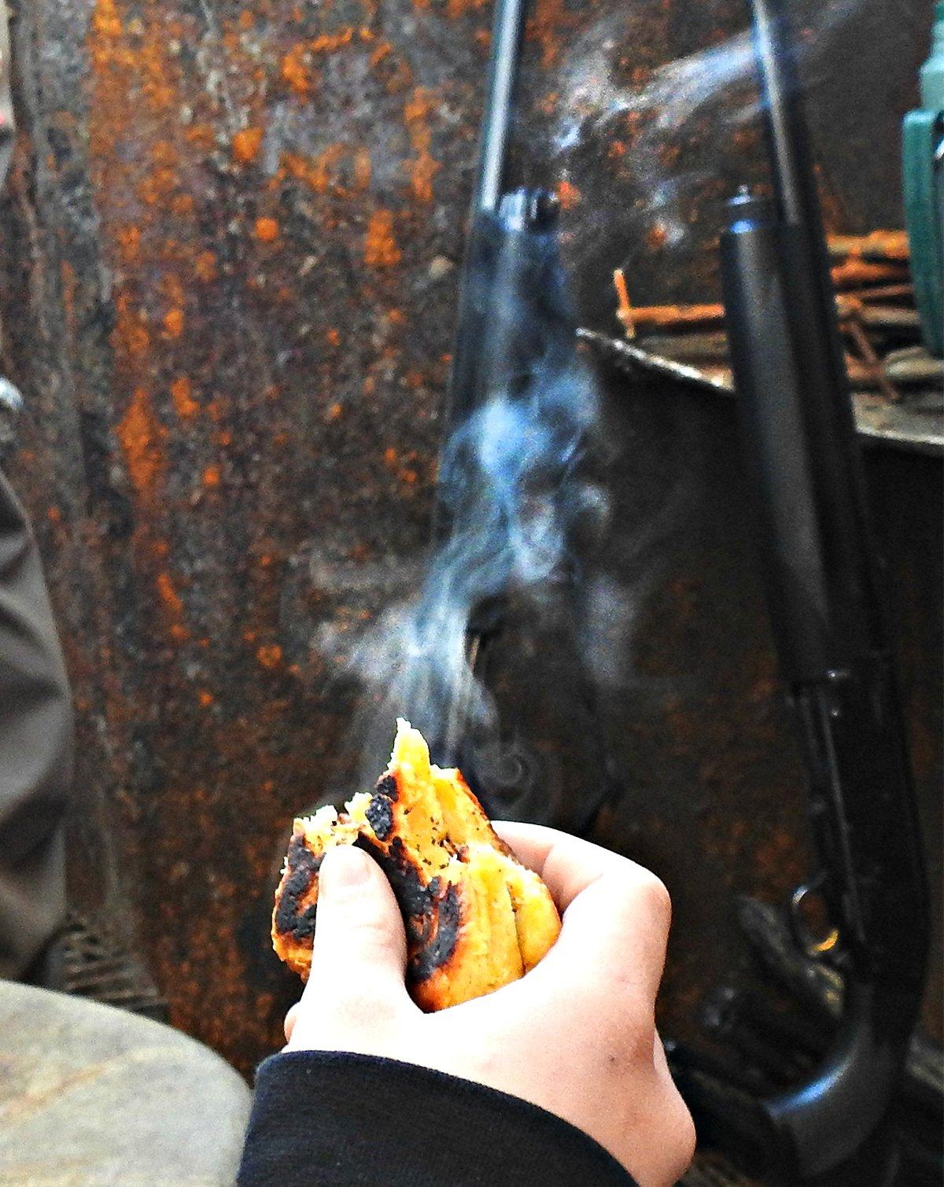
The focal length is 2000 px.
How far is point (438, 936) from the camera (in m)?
0.544
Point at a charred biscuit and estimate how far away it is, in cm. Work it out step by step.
Position in the image: (426, 879)
Endpoints: (317, 811), (540, 956)
Span in the image = sqrt((540 - 317)^2 + (956 - 811)^2) = 266 px
Actual span ≈ 7.5 cm
Depth = focal length * actual span / span in the image = 2000 * 7.5 / 266 = 56.4 cm
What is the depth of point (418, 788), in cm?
57.4
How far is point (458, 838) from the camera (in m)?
0.579
